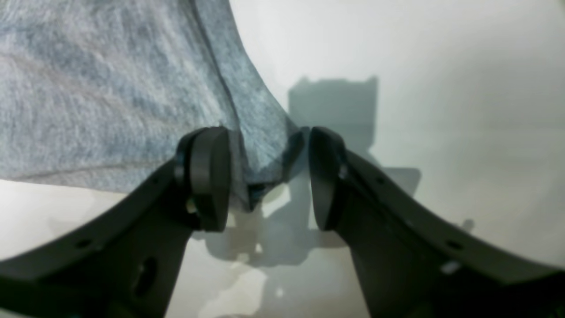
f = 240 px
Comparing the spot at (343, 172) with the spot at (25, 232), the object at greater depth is the spot at (25, 232).
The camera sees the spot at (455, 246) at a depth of 5.2 centimeters.
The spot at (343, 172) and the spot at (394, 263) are 3.0 centimeters apart.
